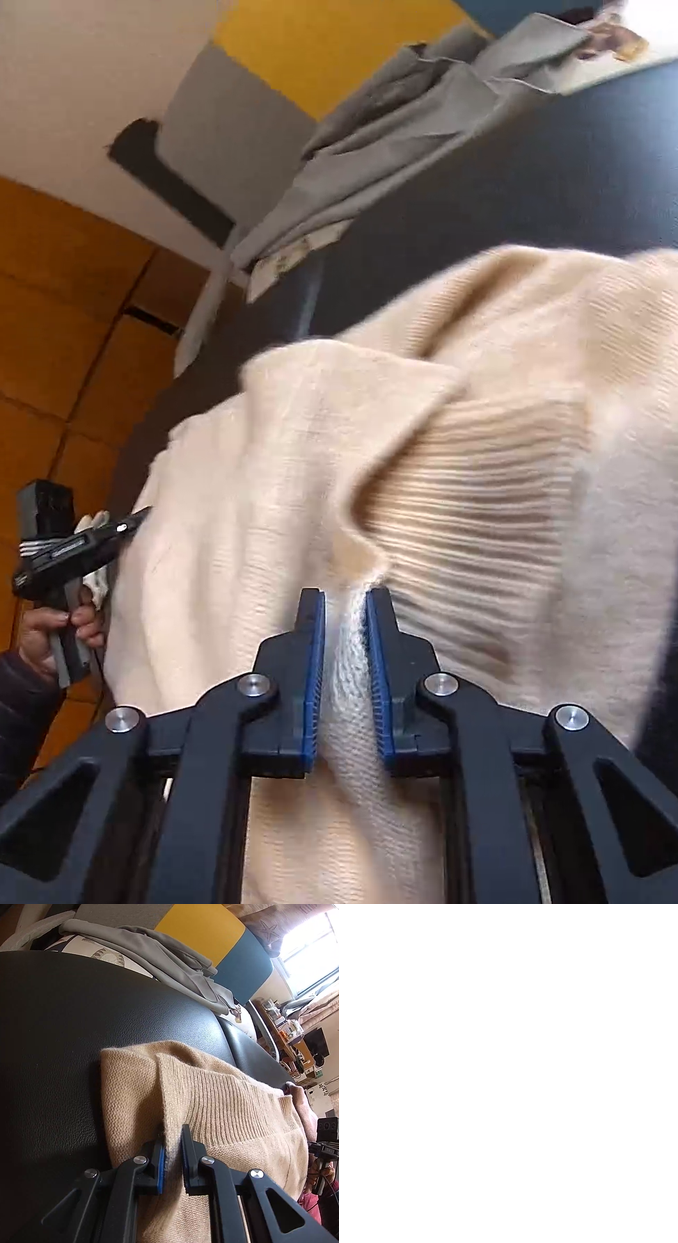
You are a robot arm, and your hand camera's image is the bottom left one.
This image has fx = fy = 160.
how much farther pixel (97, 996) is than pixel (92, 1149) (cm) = 7.1
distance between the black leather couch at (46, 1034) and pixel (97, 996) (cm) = 8.5
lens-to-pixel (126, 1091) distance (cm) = 11.9
